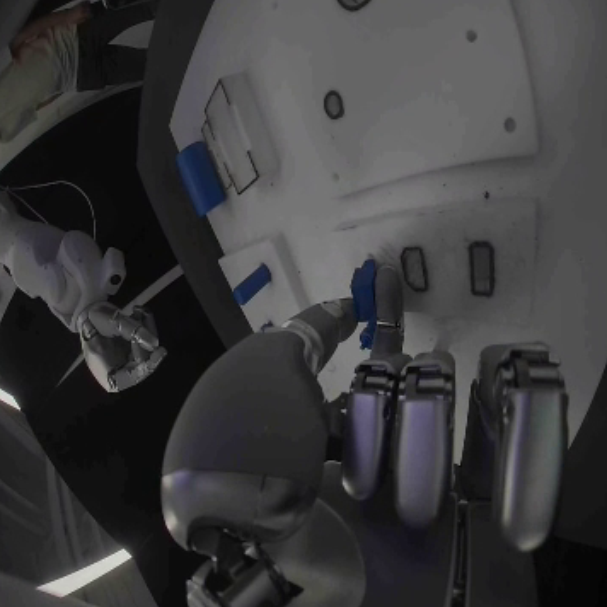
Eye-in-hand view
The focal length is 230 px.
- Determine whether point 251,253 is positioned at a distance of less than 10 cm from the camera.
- no
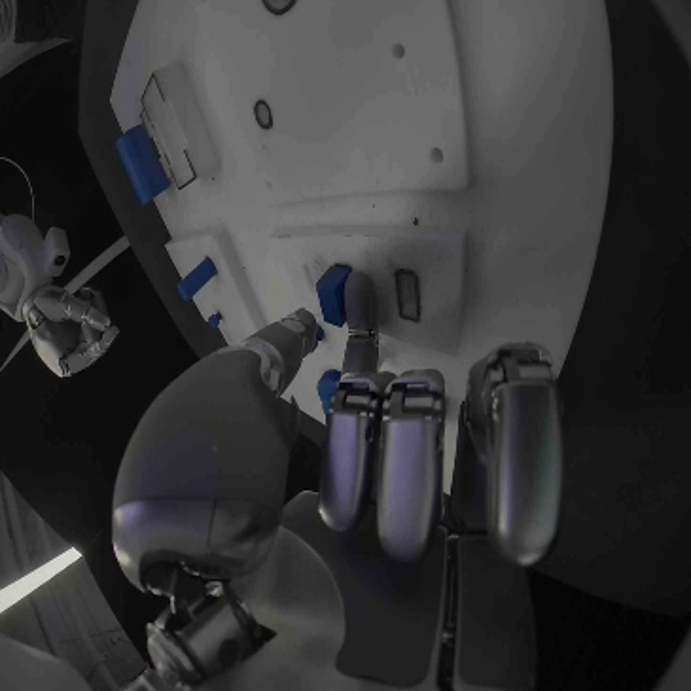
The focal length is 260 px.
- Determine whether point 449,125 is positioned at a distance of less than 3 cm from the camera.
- no
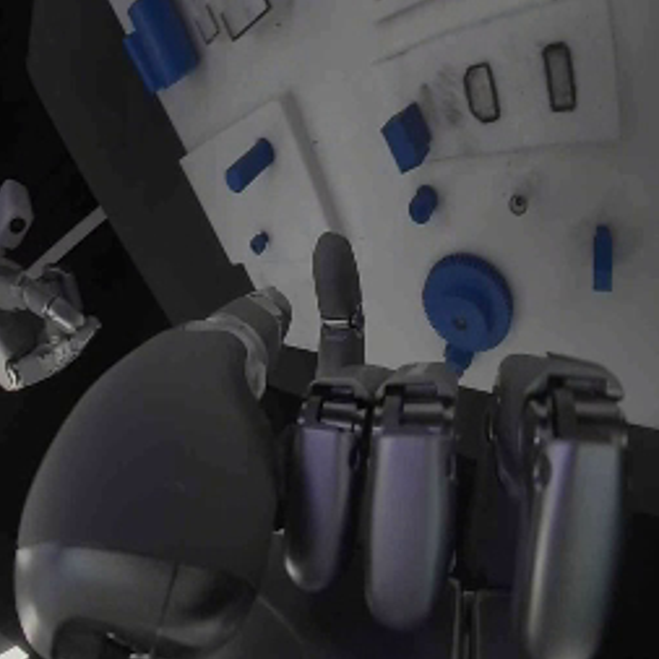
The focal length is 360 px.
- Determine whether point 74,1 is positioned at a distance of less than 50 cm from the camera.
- yes
